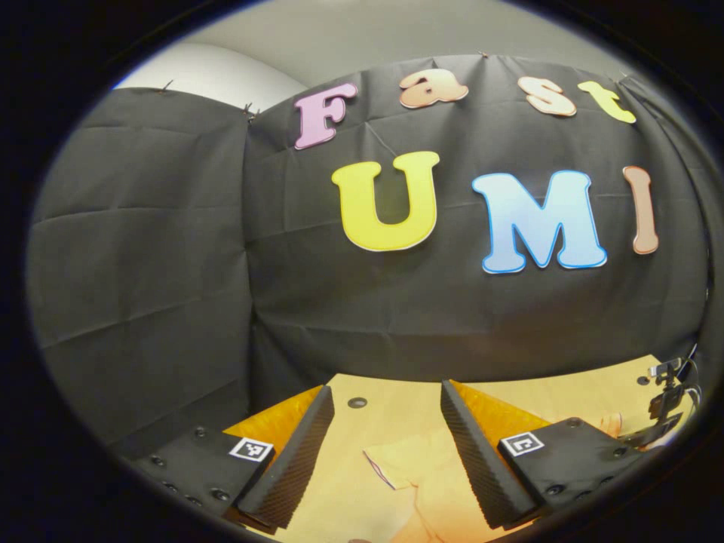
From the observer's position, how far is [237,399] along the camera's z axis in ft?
2.706

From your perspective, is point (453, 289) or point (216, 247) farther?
point (216, 247)

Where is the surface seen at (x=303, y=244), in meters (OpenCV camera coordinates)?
(-0.224, -0.116, 0.896)

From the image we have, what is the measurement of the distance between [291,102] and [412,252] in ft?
3.784

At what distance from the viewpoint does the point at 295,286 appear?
920 mm

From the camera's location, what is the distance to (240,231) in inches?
41.22

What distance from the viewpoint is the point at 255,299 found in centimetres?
102.6

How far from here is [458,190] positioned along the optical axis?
0.659 meters

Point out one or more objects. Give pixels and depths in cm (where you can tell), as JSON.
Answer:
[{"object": "shirt", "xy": [421, 467]}, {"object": "black cloth wall", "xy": [428, 302], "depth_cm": 70.5}]

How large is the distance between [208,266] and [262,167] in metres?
0.587

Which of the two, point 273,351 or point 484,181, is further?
point 273,351

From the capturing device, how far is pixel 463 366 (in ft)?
2.175

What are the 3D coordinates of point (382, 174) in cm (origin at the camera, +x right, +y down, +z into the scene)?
(6.6, -38.7, 78.3)

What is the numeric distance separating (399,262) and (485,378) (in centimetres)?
51.7

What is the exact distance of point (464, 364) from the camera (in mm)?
661

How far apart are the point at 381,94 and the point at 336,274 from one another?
2.916ft

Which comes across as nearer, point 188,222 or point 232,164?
point 188,222

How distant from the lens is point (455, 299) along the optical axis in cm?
67.0
